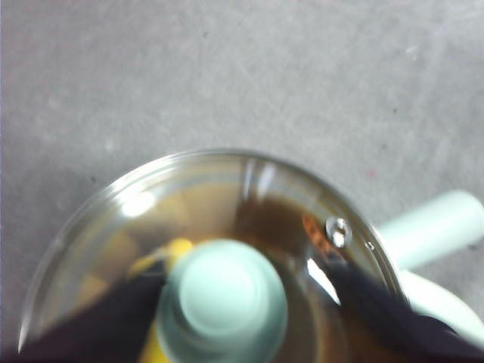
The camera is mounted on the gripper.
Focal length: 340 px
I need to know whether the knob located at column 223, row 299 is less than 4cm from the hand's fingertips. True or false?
true
